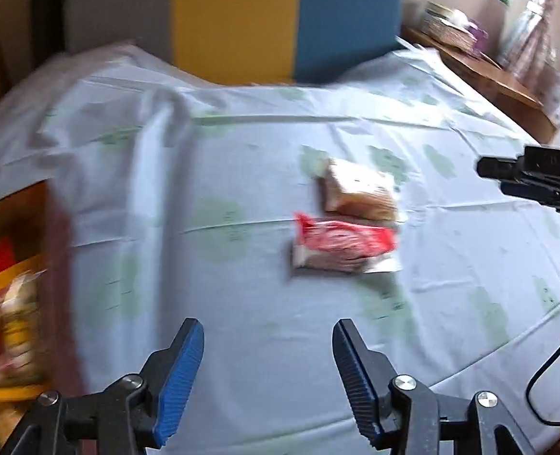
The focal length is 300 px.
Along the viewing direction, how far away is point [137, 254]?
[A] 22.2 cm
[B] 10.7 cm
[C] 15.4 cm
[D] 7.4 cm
[A]

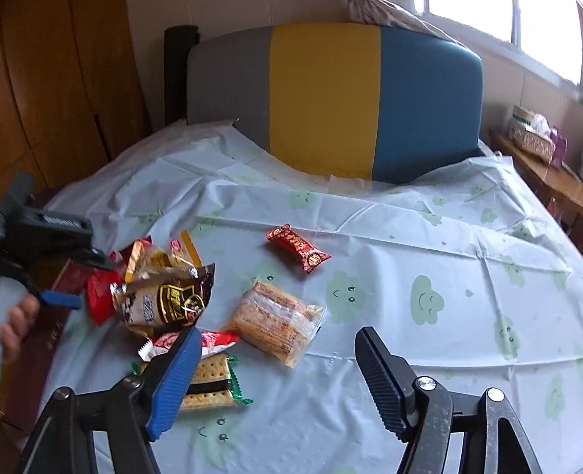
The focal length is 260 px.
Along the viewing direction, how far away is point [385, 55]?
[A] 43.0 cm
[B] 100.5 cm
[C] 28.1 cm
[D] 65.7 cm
[D]

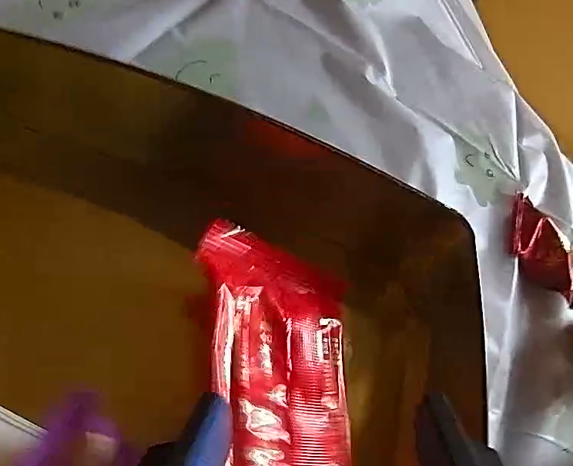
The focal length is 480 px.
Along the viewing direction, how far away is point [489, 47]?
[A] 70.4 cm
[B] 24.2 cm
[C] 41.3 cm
[C]

